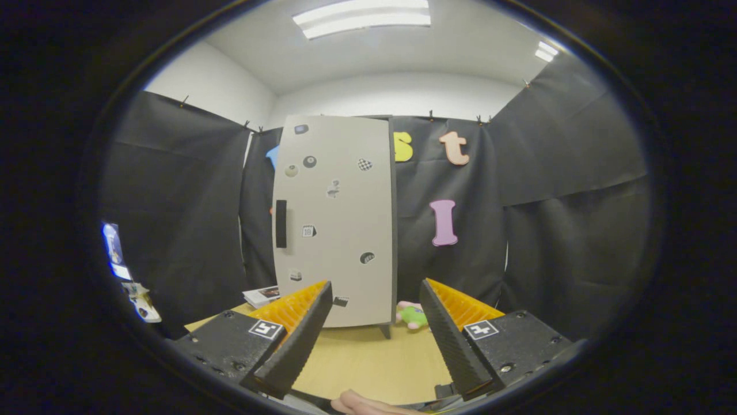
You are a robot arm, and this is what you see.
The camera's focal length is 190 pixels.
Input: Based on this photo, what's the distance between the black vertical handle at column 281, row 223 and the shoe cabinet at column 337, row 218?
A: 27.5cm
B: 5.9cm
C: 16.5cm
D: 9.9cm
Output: C
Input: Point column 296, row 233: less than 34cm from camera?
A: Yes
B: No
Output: B
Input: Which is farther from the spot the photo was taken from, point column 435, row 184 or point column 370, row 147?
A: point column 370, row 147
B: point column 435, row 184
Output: B
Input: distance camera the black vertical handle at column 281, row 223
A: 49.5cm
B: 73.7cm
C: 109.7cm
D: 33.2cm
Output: A
